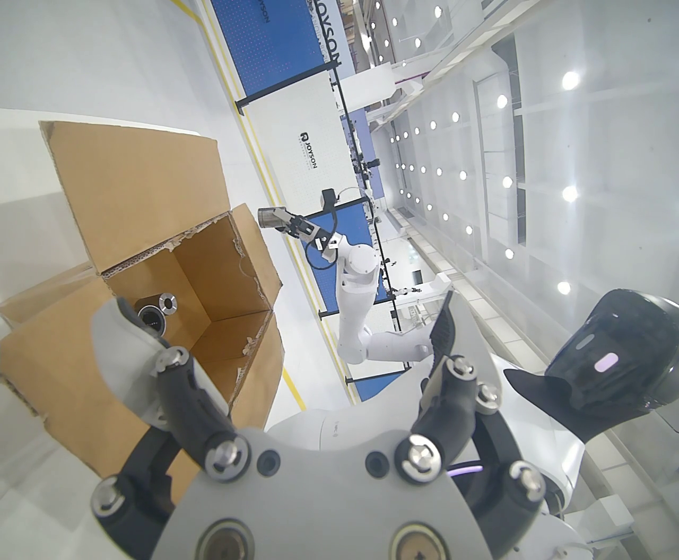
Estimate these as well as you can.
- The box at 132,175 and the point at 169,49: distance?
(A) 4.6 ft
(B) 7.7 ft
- (B)
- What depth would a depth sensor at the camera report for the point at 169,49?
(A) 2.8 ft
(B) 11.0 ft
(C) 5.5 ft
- (C)
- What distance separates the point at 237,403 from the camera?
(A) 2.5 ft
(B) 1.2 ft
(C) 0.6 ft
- (B)
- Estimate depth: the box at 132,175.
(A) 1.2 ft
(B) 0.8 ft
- (B)
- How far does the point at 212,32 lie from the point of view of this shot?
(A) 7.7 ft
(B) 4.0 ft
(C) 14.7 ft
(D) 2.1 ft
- (A)
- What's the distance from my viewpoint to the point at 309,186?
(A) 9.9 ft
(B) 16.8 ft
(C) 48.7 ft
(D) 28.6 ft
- (A)
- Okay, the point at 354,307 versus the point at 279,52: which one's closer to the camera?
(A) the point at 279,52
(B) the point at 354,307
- (B)
